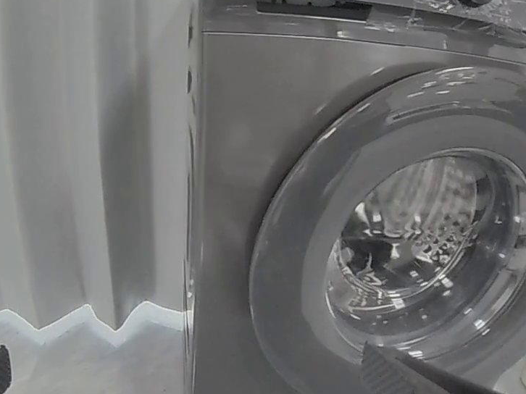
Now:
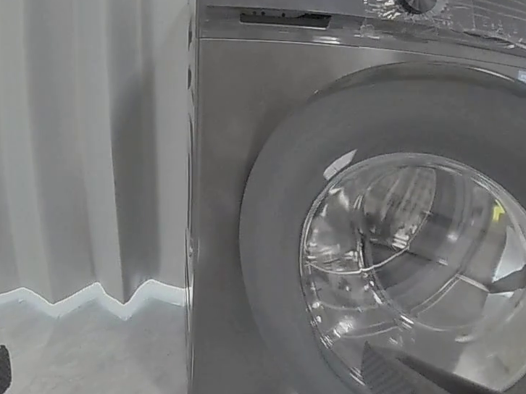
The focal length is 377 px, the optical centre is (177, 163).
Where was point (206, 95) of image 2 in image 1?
[212, 105]
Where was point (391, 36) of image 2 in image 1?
[442, 33]
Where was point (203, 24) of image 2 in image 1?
[208, 15]
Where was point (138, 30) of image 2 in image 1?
[131, 25]
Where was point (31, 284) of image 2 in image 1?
[15, 306]
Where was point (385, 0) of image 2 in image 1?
out of view
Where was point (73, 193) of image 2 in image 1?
[58, 210]
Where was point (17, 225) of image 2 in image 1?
out of view
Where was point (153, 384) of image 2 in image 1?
out of view
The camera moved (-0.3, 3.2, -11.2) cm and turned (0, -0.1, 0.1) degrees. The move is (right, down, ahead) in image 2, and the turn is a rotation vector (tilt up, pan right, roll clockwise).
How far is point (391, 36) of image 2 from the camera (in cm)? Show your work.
Same point in image 1: (442, 33)
Lens distortion: too large to triangulate
Estimated depth ≈ 46.0 cm
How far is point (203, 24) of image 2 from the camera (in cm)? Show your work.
Same point in image 1: (208, 15)
Lens distortion: too large to triangulate
Estimated depth ≈ 46.6 cm
